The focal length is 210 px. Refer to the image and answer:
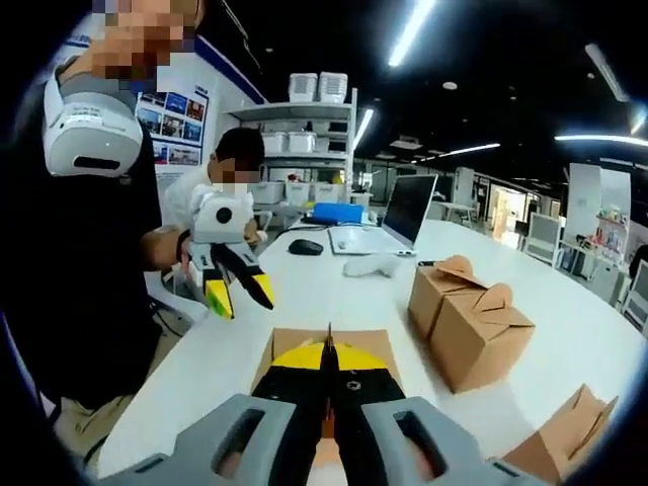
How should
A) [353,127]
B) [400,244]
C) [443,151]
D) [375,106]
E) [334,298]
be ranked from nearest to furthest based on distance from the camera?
[334,298] < [400,244] < [353,127] < [375,106] < [443,151]

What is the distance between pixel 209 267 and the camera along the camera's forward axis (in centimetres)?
22.2

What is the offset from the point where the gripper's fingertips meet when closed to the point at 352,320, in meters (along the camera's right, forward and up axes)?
(0.026, 0.191, -0.064)

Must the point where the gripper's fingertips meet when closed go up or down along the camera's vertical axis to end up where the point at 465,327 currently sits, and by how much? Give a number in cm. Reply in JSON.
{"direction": "down", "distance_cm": 3.3}

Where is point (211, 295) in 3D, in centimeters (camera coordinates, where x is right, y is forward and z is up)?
(-12.4, 19.6, -5.4)

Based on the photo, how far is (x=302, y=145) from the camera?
2159mm

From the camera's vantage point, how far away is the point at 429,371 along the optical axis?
0.685 feet

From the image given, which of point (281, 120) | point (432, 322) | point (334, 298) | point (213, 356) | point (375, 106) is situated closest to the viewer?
point (213, 356)

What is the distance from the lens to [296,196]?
2.242 m

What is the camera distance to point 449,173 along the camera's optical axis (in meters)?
4.914

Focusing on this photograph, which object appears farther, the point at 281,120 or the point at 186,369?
the point at 281,120

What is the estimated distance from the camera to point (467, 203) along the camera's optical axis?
4.739 meters

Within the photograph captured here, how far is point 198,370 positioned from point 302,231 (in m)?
0.734

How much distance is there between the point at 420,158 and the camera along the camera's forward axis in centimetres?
504.0

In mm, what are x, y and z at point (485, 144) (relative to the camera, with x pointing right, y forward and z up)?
(3596, 3516, 2297)

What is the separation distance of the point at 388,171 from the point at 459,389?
5738mm

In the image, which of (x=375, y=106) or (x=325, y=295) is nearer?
(x=325, y=295)

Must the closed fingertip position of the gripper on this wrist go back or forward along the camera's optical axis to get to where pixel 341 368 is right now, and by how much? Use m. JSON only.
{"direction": "back", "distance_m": 0.044}

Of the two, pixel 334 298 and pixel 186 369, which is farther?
pixel 334 298

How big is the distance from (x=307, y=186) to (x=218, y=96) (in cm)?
156.7

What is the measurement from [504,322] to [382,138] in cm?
579.5

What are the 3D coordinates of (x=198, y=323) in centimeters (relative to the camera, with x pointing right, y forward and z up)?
(-20.0, 26.8, -12.2)

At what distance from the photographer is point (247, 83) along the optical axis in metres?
2.285

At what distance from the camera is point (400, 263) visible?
568 mm

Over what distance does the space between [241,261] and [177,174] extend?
191.2 cm

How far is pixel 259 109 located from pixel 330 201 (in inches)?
53.87

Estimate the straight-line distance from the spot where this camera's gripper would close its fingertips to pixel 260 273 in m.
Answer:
0.156
